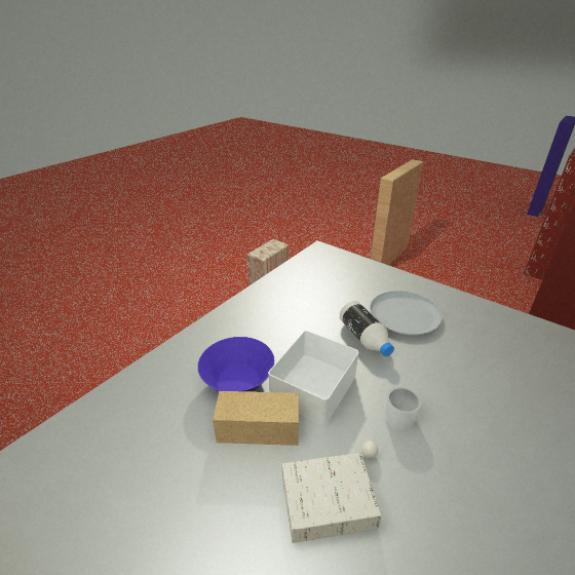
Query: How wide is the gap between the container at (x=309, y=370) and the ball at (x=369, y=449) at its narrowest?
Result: ~8.2 centimeters
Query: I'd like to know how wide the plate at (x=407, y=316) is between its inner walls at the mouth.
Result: ~17.7 centimeters
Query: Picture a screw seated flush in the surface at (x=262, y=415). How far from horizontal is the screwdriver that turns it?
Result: ~90°
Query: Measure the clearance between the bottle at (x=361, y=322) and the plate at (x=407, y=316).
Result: ~2.3 centimeters
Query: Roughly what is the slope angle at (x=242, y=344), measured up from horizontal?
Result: ~61°
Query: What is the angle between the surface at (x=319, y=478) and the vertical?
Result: ~90°
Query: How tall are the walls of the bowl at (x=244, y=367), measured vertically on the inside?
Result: ~5.5 centimeters
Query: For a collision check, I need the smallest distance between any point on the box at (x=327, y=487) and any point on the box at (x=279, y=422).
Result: ~5.6 centimeters
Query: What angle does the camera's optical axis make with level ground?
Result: ~34°
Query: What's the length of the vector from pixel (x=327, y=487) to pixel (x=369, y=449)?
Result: ~11.2 centimeters
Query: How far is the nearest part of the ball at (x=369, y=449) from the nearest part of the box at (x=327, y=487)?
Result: ~1.7 centimeters
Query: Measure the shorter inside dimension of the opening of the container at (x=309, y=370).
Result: ~12.8 centimeters
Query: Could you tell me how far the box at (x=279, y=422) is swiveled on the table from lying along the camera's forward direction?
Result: ~88°
